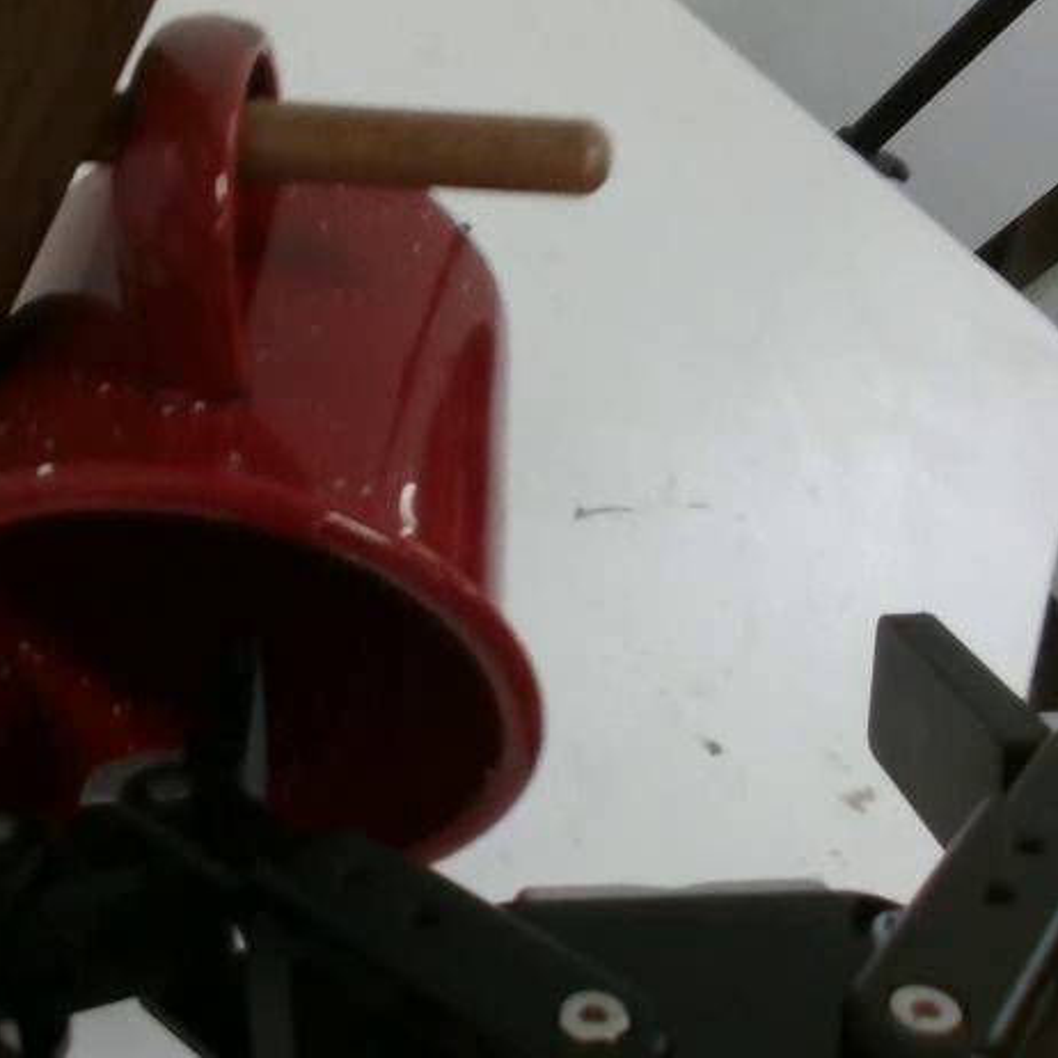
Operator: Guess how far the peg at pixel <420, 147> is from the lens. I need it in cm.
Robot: about 16.4 centimeters
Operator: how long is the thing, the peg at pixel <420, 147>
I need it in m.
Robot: about 0.044 meters
